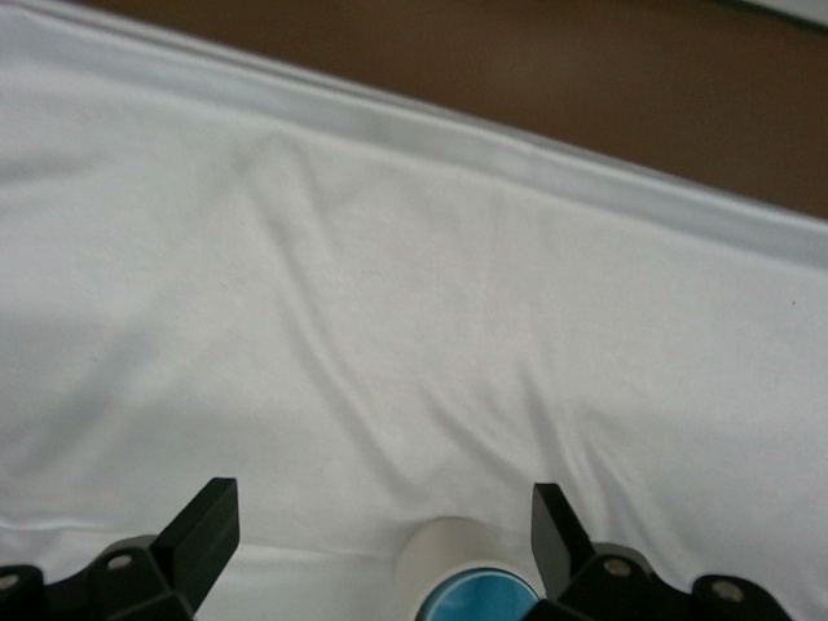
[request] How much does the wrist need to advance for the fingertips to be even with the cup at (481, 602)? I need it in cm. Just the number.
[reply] 12.3
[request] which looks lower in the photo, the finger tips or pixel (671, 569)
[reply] pixel (671, 569)
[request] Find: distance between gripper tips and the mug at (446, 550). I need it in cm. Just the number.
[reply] 19.3
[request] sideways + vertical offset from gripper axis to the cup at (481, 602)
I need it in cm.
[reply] right by 4.8, down by 11.9
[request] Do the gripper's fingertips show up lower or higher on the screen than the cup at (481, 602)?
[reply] higher
